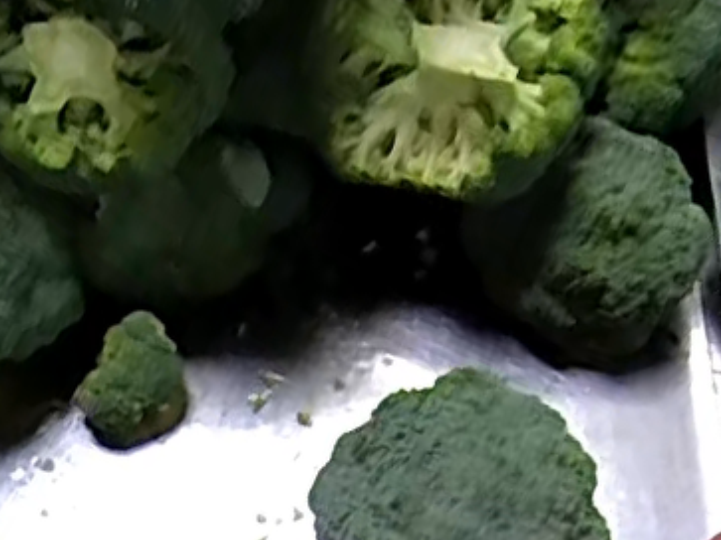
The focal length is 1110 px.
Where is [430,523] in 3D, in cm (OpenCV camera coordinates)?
(3.1, 11.3, 48.5)

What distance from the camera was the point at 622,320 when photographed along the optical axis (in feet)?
1.920

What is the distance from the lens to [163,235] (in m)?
0.552

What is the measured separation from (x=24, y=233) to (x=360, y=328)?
19.5 centimetres

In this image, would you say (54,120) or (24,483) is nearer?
(54,120)

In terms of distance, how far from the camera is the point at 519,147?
531 mm

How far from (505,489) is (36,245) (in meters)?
0.251

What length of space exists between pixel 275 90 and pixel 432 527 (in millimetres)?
234

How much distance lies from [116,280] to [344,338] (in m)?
0.135

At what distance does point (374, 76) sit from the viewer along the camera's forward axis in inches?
22.47

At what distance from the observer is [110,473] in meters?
0.579

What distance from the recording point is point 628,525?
0.567 meters

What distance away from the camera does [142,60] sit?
0.518 meters

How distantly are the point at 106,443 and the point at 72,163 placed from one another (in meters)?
0.152

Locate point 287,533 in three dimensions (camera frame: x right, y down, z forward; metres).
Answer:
(-0.037, 0.134, 0.554)

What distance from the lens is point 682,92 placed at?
62.0 centimetres

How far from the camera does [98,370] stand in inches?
22.36

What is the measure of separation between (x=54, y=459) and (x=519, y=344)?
0.261 meters

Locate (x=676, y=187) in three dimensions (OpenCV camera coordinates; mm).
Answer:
(166, -42, 593)
